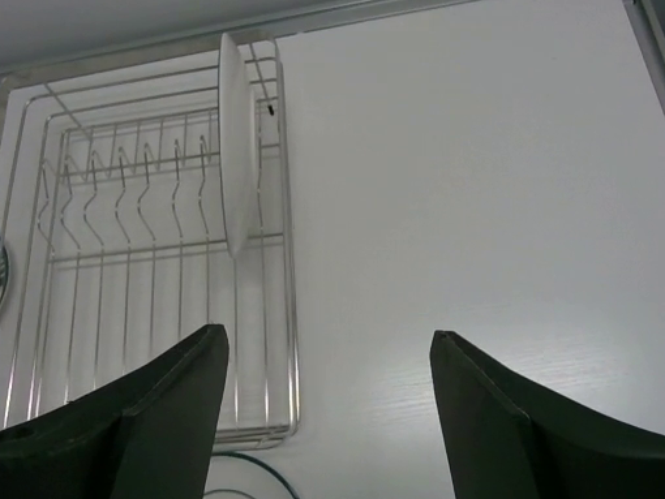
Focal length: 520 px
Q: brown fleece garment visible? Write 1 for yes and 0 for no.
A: 0
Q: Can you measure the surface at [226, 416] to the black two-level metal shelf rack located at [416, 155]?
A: black two-level metal shelf rack not found
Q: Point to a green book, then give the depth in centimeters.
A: no green book visible
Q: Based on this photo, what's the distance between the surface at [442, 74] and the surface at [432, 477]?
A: 43.9 cm
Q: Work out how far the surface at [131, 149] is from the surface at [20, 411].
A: 32.2 cm
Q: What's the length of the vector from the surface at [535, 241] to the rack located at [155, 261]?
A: 40.6 cm
